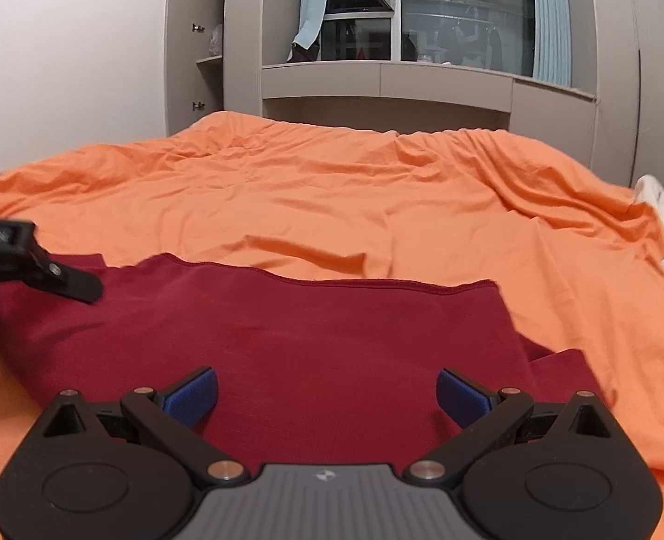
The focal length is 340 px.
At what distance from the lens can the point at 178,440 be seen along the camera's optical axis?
2.56 inches

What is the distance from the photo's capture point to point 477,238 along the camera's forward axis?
0.486 meters

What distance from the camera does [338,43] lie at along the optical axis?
7.060 feet

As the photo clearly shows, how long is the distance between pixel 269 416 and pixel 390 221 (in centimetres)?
42.2

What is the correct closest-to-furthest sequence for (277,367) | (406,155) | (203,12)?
(277,367)
(406,155)
(203,12)

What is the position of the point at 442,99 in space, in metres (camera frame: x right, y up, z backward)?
(0.543, 0.848, -1.492)

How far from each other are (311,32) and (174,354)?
7.205 feet

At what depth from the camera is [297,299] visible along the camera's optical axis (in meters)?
0.300

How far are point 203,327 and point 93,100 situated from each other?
1826 millimetres

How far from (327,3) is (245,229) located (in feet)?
7.536

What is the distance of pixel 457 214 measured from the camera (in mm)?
600

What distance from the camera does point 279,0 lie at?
1.639 m

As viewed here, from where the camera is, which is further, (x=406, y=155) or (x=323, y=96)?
(x=323, y=96)

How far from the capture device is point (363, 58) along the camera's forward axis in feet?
7.052

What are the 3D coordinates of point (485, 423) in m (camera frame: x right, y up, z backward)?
(0.037, -0.036, -0.070)

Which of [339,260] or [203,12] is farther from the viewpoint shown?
[203,12]

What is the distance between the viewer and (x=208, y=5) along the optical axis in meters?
1.723
